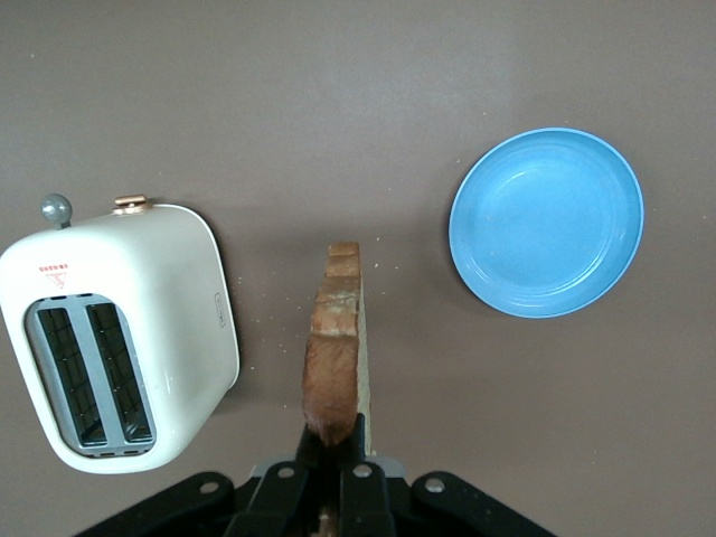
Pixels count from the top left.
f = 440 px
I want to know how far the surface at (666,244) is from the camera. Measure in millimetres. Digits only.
470
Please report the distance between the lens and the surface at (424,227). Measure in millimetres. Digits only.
477
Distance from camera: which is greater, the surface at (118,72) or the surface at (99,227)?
surface at (118,72)
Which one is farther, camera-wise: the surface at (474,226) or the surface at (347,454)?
surface at (474,226)
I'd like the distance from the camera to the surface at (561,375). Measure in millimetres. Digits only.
515
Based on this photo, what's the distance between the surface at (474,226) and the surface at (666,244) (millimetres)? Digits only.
212
